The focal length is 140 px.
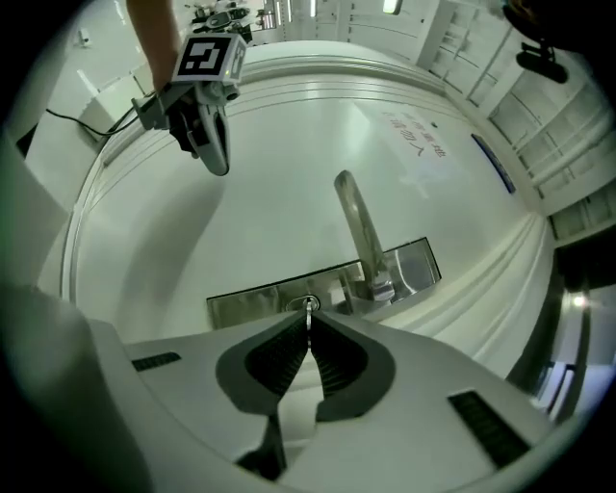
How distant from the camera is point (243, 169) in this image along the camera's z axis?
23.1 cm

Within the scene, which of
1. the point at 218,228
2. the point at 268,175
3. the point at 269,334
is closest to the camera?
the point at 269,334

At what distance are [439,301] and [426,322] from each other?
0.042 metres

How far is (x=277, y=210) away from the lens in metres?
0.209

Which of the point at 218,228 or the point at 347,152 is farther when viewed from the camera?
the point at 347,152

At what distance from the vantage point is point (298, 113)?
278mm

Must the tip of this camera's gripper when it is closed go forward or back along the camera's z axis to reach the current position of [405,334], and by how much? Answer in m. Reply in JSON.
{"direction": "back", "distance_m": 0.048}

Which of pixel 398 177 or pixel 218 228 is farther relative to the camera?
pixel 398 177

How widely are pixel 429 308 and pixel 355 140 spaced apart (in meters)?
0.322

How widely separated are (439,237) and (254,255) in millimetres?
295

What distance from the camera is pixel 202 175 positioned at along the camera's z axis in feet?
0.749

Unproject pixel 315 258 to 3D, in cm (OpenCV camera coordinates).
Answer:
(0.7, 2.1, 18.9)

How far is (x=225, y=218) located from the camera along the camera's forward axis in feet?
0.675

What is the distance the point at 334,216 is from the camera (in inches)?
8.12

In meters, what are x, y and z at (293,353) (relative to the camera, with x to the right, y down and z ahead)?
(-0.010, 0.068, 0.076)

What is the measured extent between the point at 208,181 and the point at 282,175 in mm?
142

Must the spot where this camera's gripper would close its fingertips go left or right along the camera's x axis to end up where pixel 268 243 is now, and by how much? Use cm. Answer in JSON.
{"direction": "left", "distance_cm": 5.0}

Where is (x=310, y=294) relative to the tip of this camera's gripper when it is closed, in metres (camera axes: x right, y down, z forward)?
(0.008, 0.008, 0.060)

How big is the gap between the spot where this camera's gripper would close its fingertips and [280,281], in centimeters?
8.0

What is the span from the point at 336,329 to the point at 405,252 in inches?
6.80

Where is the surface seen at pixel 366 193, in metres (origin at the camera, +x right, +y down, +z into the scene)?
(0.090, -0.080, 0.218)

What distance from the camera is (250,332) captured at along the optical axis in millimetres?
64

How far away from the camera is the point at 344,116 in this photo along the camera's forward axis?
0.912 ft

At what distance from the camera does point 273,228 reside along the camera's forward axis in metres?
0.201

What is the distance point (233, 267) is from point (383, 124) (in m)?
0.437

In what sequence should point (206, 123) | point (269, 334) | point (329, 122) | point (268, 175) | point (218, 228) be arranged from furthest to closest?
point (329, 122) > point (268, 175) > point (218, 228) > point (206, 123) > point (269, 334)

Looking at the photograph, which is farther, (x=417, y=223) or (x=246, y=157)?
(x=246, y=157)
